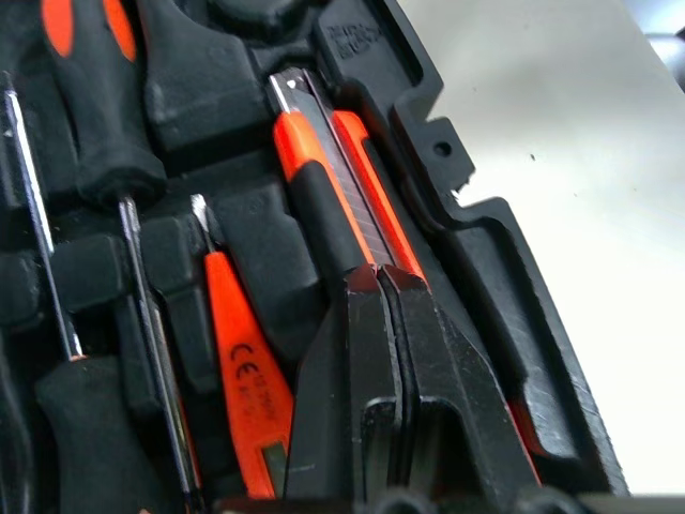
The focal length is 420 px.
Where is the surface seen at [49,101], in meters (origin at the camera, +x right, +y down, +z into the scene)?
(-0.086, -0.047, 0.123)

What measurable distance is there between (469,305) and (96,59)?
5.00 inches

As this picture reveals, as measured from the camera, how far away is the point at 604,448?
0.096 metres

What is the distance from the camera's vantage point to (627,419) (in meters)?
0.120

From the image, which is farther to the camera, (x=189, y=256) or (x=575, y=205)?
(x=575, y=205)

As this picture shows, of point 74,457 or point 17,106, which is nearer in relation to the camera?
point 74,457

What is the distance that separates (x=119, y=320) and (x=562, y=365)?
10.9 centimetres

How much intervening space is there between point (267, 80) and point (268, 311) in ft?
0.237

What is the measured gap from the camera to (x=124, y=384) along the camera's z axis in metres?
0.102

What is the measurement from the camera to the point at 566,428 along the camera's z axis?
0.100 metres

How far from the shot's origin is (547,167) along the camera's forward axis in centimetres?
14.4

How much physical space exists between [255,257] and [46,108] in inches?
3.06

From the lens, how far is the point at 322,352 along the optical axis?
69mm

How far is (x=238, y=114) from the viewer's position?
125 mm

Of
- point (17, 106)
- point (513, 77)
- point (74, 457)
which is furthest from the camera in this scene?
point (513, 77)

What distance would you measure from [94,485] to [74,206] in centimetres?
7.4

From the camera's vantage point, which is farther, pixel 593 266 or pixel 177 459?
pixel 593 266

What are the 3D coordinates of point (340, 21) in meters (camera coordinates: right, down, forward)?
(0.000, -0.075, 0.132)

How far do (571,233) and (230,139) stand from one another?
0.111m

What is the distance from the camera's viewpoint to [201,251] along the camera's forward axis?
0.111 meters

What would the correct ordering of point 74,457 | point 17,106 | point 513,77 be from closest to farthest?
point 74,457
point 17,106
point 513,77

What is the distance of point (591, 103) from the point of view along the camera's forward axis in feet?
0.499

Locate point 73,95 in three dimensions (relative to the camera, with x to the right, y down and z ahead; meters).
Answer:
(-0.076, -0.047, 0.119)
